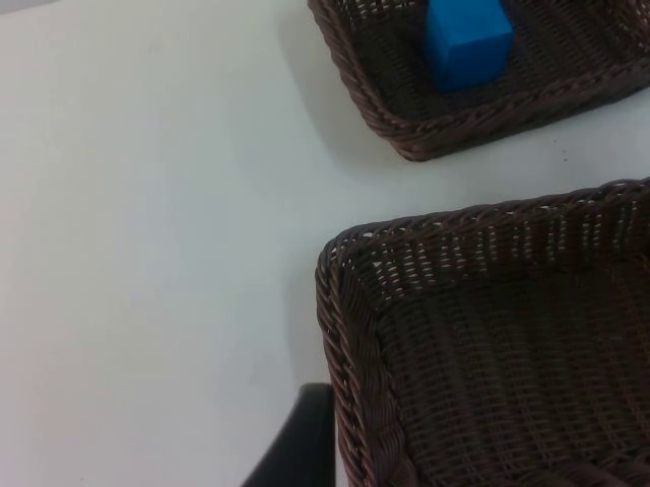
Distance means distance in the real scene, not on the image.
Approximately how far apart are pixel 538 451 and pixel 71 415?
294 millimetres

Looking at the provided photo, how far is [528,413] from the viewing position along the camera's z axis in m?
0.387

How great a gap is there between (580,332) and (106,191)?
35.9 cm

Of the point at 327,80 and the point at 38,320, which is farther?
the point at 327,80

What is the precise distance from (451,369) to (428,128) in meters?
0.160

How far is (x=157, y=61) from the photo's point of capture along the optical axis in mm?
547

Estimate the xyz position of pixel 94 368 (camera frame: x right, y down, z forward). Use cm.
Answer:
(-15.7, 7.6, 42.0)

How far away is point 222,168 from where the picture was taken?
493 mm

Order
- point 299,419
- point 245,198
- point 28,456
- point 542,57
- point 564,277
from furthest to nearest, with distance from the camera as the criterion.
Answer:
point 542,57 > point 245,198 > point 564,277 > point 28,456 > point 299,419

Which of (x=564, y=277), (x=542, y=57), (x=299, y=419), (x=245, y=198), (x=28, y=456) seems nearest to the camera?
(x=299, y=419)

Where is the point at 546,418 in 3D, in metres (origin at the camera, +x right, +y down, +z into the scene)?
(0.134, 0.101, 0.385)

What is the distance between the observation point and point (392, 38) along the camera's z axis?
20.92 inches

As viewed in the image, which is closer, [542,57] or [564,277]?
[564,277]

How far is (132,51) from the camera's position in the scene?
21.80 inches

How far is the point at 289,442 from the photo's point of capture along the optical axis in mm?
89

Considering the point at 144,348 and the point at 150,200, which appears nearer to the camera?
the point at 144,348

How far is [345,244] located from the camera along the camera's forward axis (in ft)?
1.276

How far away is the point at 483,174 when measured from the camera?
48.3 cm

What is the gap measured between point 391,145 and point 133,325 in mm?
239

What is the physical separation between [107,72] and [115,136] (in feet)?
0.234

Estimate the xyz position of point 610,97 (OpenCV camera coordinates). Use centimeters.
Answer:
(21.9, -12.2, 48.9)

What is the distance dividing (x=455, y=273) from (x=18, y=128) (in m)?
0.372

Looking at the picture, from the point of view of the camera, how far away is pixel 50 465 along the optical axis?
1.288ft
